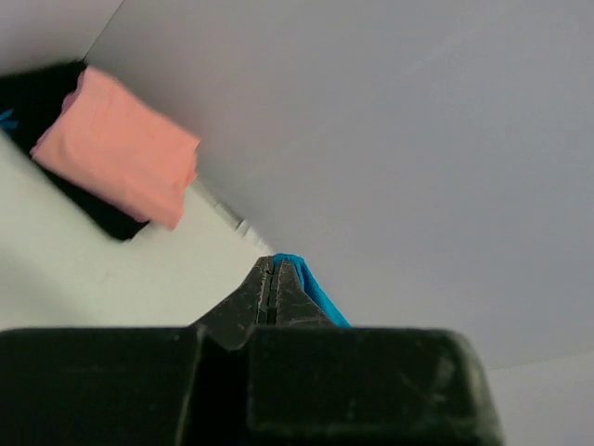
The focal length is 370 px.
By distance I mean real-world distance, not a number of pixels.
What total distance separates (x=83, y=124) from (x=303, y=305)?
1.799 feet

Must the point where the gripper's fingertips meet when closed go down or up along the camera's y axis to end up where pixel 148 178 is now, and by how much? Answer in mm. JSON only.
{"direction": "up", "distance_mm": 94}

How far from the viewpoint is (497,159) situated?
2.134 ft

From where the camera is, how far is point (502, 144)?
24.89 inches

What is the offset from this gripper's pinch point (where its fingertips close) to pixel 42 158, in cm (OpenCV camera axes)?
(-33.9, -11.1, 35.2)

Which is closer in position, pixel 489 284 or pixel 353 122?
pixel 353 122

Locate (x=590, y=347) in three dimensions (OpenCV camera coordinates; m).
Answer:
(0.728, 0.291, 0.873)

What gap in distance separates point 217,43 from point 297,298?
2.106ft

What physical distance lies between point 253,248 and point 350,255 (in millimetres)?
229

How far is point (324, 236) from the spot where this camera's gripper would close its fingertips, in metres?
0.708

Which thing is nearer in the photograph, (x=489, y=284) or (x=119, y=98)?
(x=119, y=98)

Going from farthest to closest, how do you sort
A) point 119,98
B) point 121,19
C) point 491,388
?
point 491,388, point 121,19, point 119,98

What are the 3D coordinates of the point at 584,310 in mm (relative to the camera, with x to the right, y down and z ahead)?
(663, 190, 811)

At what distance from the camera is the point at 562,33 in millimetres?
519

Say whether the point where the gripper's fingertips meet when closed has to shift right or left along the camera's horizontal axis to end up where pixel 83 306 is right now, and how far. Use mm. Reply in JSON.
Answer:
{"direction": "left", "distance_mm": 284}

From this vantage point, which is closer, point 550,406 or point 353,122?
point 353,122

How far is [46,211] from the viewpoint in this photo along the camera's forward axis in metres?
0.520

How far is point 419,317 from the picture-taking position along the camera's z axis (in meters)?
0.944

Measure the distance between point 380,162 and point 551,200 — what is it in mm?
325

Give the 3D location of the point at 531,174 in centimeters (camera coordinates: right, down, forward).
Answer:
(43.6, -9.4, 65.2)

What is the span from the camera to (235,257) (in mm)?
787

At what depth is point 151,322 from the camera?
57.5cm

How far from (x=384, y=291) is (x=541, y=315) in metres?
0.363

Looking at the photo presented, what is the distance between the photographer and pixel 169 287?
628 millimetres

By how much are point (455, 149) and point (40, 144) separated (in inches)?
26.12

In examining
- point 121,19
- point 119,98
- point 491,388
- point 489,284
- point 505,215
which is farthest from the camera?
point 491,388

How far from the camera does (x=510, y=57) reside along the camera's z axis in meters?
0.550
